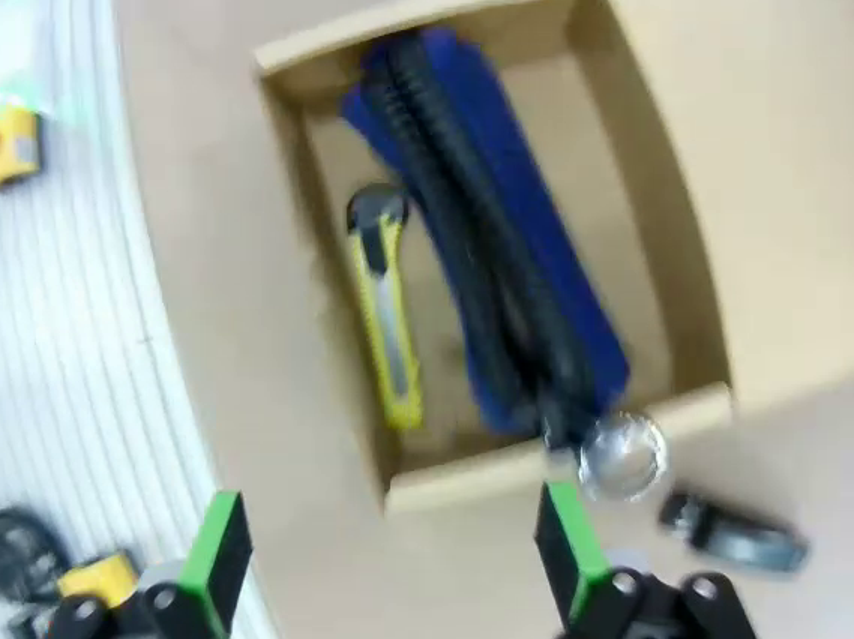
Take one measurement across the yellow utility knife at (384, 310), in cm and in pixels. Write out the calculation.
Physical size ≈ 14.7 cm
Edge pixels: (375, 184), (393, 428)
Size in the image = √((393 - 375)² + (428 - 184)²) = 245 px
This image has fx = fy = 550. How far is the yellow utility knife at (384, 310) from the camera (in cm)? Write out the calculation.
Depth = focal length · physical size / size in the image = 550 · 14.7 / 245 = 33.0 cm
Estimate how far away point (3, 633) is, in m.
0.57
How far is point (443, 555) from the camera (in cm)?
33.8
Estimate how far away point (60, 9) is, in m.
0.48
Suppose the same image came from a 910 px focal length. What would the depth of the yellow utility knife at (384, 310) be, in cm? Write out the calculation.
Depth = focal length · physical size / size in the image = 910 · 14.7 / 245 = 54.6 cm
